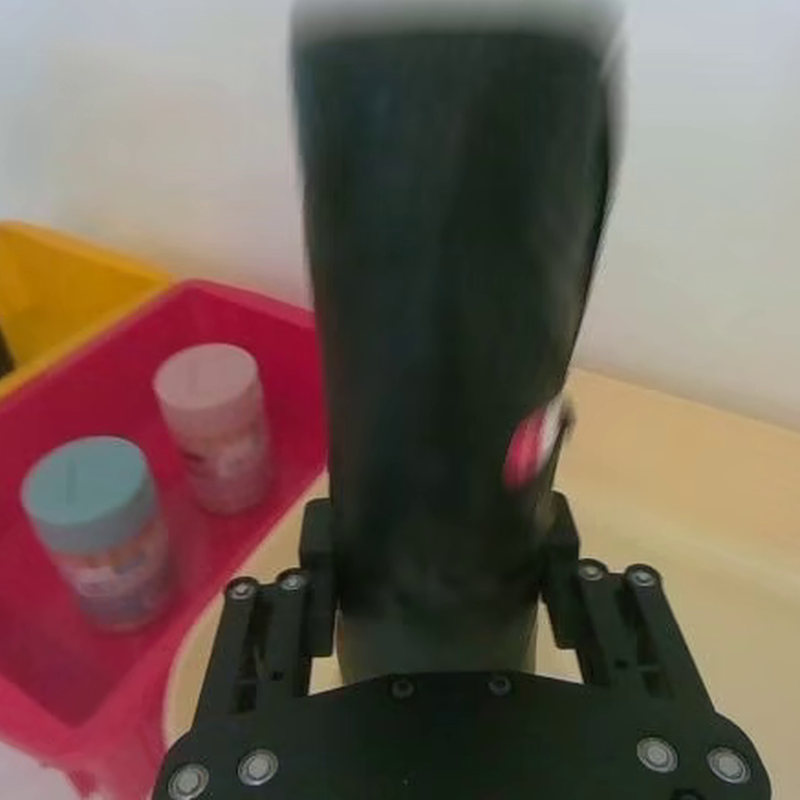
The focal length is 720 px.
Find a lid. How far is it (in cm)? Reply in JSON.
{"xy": [86, 497], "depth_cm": 29.7}
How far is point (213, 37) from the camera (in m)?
0.43
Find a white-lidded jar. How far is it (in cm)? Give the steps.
Location: (209, 389)
Endpoints: (196, 347), (246, 510)
Apparent size = √((246 - 196)² + (510 - 347)²) = 170 px
Real size ≈ 8.9 cm
Depth = focal length · real size / apparent size = 720 · 8.9 / 170 = 37.7 cm
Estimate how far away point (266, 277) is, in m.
0.51
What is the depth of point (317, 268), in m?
0.12
